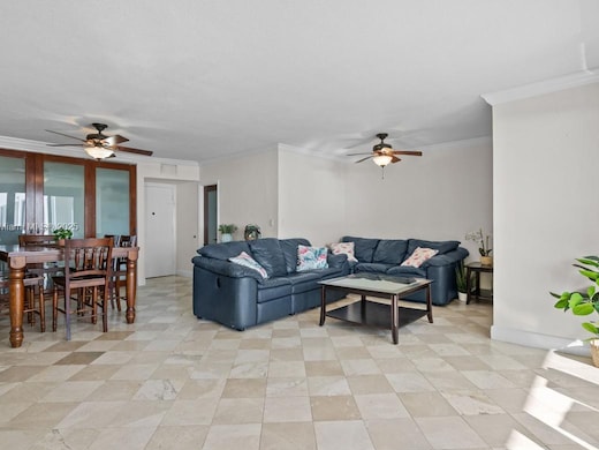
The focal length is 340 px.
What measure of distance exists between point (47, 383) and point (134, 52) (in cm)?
261

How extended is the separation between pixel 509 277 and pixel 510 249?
283 mm

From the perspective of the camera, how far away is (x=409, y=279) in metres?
4.21

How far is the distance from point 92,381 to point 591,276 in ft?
13.3

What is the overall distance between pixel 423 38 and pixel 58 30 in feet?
8.35

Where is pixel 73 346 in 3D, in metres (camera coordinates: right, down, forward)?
(-2.24, 1.20, 3.40)

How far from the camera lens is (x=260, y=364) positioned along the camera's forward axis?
2944mm

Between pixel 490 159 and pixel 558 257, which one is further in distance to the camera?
pixel 490 159

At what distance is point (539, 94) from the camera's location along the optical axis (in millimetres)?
3282

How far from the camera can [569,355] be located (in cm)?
303

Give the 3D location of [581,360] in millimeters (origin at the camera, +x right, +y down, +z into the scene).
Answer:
(2455, 1179, 2930)

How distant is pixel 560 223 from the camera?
316 cm

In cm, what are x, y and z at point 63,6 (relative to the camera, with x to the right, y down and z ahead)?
(-143, -132, 210)

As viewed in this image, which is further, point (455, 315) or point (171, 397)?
point (455, 315)

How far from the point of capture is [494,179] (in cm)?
356

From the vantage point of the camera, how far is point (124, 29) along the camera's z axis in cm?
235

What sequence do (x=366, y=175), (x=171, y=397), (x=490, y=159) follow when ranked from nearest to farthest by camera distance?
(x=171, y=397) < (x=490, y=159) < (x=366, y=175)

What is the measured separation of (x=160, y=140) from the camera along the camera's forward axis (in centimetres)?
549

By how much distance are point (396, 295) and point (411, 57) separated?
218 centimetres

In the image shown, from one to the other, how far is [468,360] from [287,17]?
305 cm

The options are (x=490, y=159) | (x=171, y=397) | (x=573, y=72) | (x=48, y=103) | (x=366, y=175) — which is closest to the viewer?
(x=171, y=397)

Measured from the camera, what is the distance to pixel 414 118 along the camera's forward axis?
14.4ft

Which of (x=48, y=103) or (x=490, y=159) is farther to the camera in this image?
(x=490, y=159)
